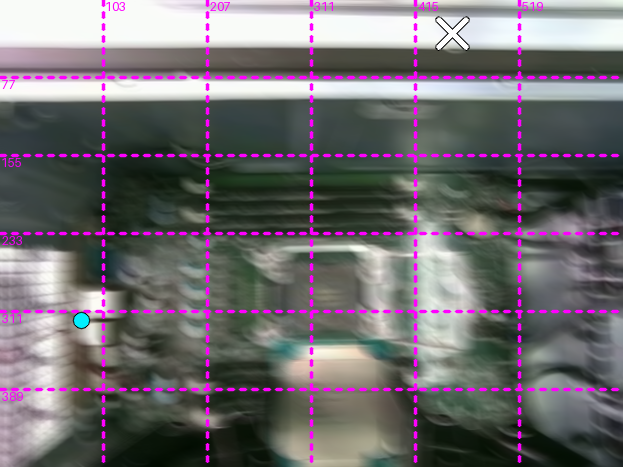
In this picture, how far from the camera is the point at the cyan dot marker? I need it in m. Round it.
It's roughly 0.25 meters from the lens.
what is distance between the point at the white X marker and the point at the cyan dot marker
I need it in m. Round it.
Close to 0.35 meters.
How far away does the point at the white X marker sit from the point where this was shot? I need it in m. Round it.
0.31 meters, roughly.
